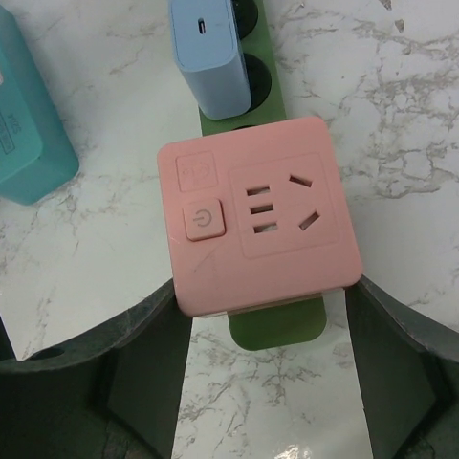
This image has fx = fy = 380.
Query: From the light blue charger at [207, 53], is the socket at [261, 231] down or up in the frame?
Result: down
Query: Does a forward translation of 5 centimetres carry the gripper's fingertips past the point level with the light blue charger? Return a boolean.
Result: False
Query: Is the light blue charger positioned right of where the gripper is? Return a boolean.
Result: False
